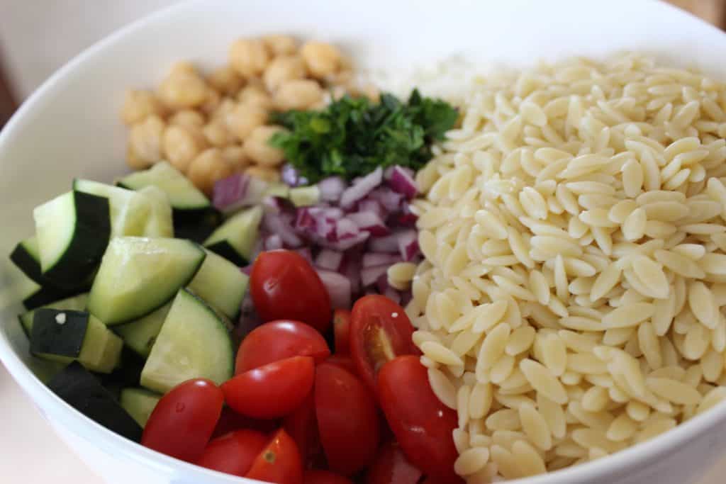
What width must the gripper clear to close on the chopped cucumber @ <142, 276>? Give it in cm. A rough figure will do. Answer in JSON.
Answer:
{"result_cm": 2}
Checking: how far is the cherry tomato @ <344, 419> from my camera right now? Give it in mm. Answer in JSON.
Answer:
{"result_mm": 234}
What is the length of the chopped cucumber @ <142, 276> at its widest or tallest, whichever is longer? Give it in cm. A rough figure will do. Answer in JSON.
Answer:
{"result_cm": 3}
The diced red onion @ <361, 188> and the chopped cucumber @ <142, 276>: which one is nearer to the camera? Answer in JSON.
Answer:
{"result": "chopped cucumber"}
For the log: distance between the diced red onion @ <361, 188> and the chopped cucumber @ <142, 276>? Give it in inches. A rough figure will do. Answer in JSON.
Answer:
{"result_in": 3}
